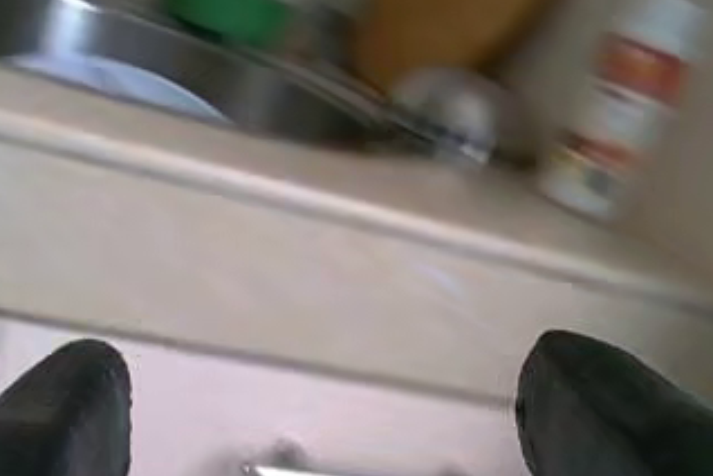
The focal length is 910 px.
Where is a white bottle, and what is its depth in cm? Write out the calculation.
Pixel: (624, 106)
Endpoints: (588, 85), (667, 123)
Apparent span = √((667 − 588)² + (123 − 85)²) = 88 px
Real span ≈ 5.3 cm
Distance from the camera = focal length × real span ÷ apparent span = 910 × 5.3 ÷ 88 = 54.8 cm
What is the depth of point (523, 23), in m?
0.742
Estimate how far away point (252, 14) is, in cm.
83.1
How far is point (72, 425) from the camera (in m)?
0.075
